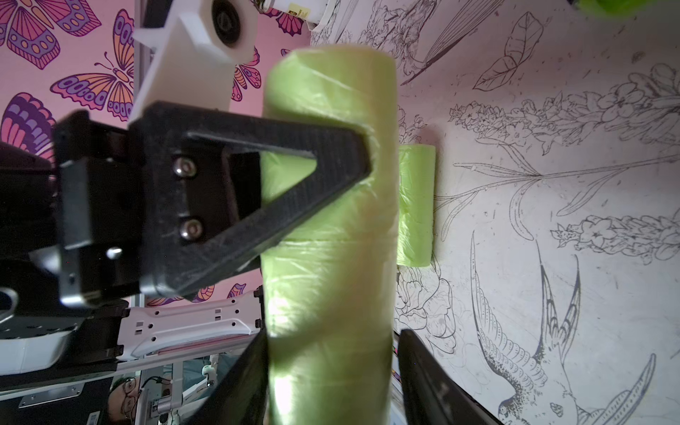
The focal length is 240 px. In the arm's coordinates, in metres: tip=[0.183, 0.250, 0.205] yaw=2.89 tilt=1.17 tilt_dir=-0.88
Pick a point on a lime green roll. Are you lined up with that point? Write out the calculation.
Lime green roll: at (416, 155)
Where the gripper would land, going straight down: (335, 344)
Offset right in the picture ≈ -0.099 m, ignoring height (the point only appears right of the landing spot because of the viewpoint)
Offset up in the picture ≈ 0.124 m
Picture right, in the arm's axes = (cos(yaw), sin(yaw)) = (cos(2.89), sin(2.89)) = (-0.969, 0.249)
Picture up, in the arm's axes = (-sin(yaw), cos(yaw)) = (-0.249, -0.969)
Move = offset right × picture right + offset up × picture up = -0.099 × (-0.969, 0.249) + 0.124 × (-0.249, -0.969) = (0.065, -0.145) m
Target = tip + move = (0.183, 0.250) + (0.065, -0.145) = (0.248, 0.105) m
Length of the move = √(0.065² + (-0.145)²) = 0.159 m
Lined up (within 0.02 m)? 0.159 ≥ 0.02, so no
